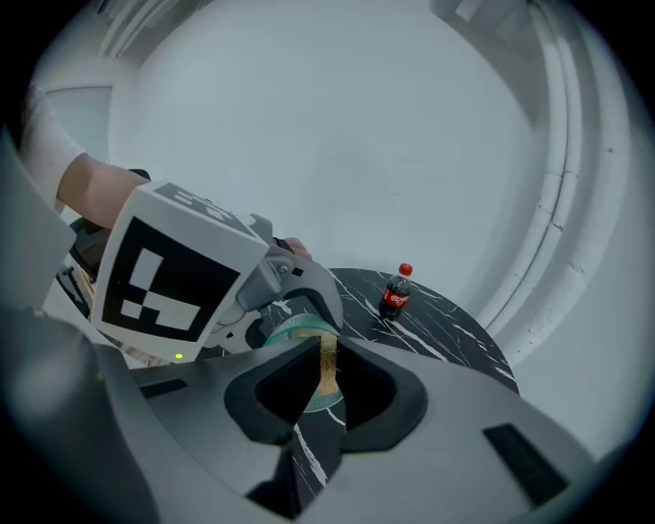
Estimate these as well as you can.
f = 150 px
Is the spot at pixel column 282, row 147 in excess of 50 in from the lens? no
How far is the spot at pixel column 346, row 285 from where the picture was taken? 0.505 m
